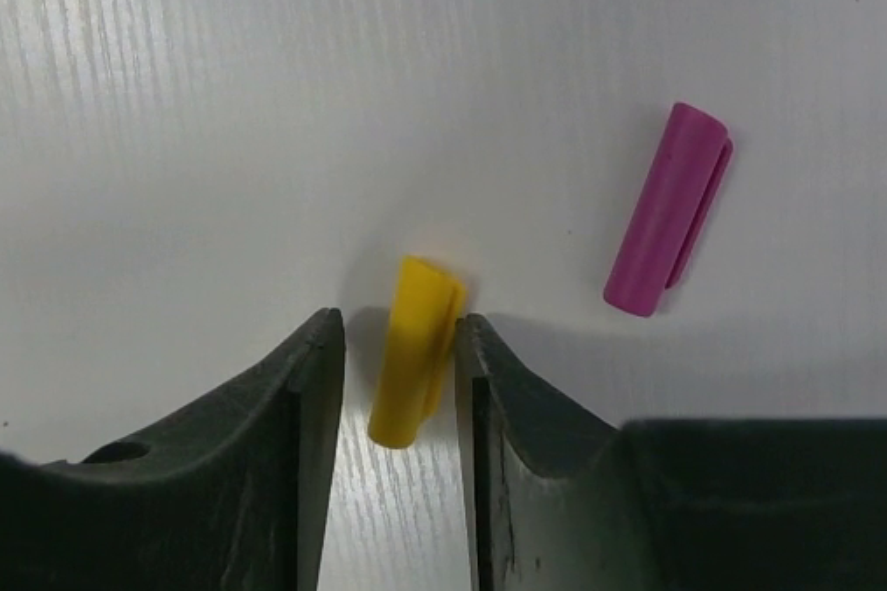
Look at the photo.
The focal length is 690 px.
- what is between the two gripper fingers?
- a yellow cap
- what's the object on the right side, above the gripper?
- it's a purple pen or marker cap with a clip along its side.
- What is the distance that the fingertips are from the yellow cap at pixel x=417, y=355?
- 0.008 m, roughly.
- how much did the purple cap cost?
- can't tell from the photo
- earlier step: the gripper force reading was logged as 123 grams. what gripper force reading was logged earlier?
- the logged gripper force reading was 123 grams.
